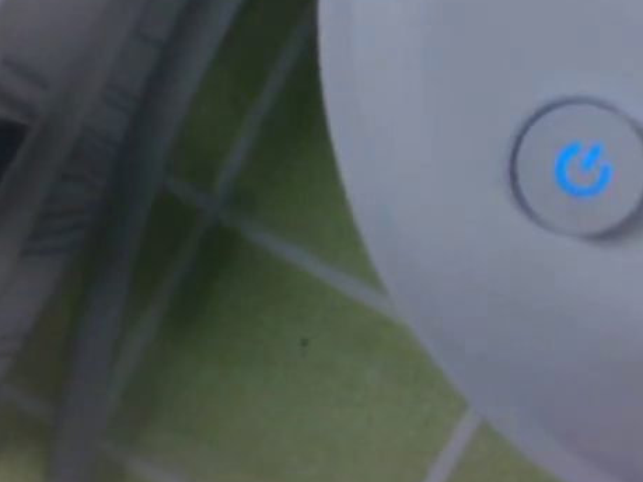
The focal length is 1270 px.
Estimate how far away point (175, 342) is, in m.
0.18
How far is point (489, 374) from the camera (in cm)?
15.3
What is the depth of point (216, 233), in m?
0.18
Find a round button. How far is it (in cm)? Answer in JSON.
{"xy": [583, 152], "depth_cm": 14.4}
